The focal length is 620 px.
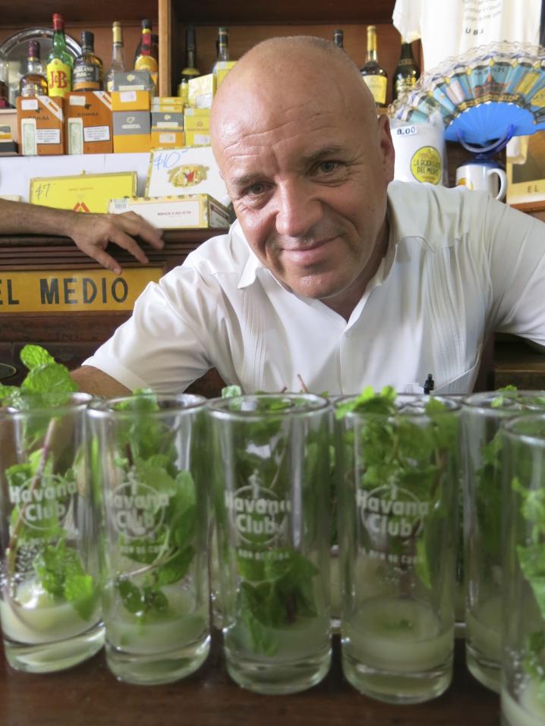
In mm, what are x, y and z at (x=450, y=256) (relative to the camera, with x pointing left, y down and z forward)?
(-372, -224, 1304)

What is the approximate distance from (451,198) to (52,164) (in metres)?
1.49

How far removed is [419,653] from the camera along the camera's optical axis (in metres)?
0.40

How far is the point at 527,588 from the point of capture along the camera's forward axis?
0.35 meters

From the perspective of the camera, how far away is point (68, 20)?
2.44 meters

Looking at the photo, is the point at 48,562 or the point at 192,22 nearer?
the point at 48,562

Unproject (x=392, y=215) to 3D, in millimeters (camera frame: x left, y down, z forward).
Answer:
(-251, -307, 1299)

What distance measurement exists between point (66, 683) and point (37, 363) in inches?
10.1

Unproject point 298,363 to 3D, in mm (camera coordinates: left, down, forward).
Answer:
(-54, 2, 1290)

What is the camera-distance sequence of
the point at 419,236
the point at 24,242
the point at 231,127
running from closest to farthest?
the point at 231,127 → the point at 419,236 → the point at 24,242

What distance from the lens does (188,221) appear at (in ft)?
5.82

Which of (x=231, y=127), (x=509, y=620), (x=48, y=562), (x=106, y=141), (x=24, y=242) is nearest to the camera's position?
(x=509, y=620)

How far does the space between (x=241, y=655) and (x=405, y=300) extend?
97 cm

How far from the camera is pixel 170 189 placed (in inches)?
77.1

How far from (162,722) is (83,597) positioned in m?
0.11

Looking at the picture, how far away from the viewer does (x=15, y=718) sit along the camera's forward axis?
0.40 metres

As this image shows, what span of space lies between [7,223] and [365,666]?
5.59 feet

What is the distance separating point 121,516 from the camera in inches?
16.6

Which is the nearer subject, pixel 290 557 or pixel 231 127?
pixel 290 557

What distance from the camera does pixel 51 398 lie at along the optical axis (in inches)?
20.2

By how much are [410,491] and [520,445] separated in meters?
0.07

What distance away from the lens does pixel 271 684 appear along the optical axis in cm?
41

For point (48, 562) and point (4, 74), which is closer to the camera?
point (48, 562)
